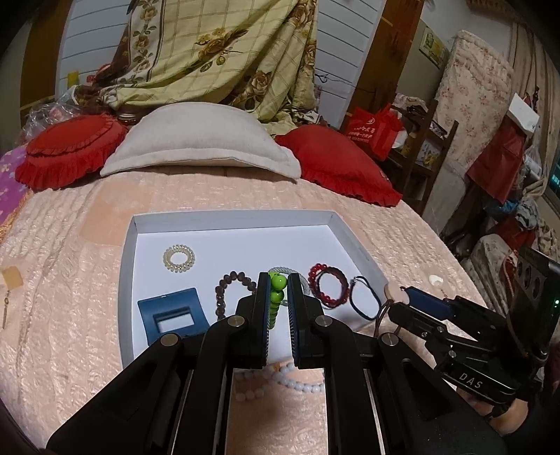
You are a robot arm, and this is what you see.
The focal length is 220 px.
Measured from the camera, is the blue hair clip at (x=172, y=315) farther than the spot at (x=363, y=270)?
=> no
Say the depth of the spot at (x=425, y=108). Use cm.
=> Somewhere near 87.2 centimeters.
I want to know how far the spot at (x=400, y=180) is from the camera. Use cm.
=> Roughly 105.0 centimeters.
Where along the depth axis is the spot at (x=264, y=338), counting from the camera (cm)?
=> The camera is 7.4 centimeters from the spot at (x=264, y=338).
